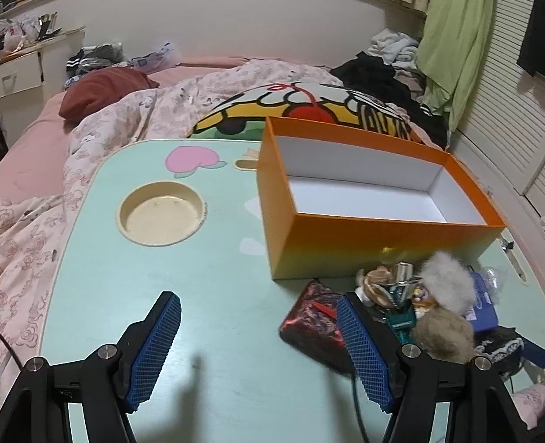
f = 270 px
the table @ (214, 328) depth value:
160mm.
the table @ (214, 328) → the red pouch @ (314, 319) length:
63mm.
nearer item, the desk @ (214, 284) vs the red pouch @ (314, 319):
The red pouch.
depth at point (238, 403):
130mm.
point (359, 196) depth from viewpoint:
282mm.
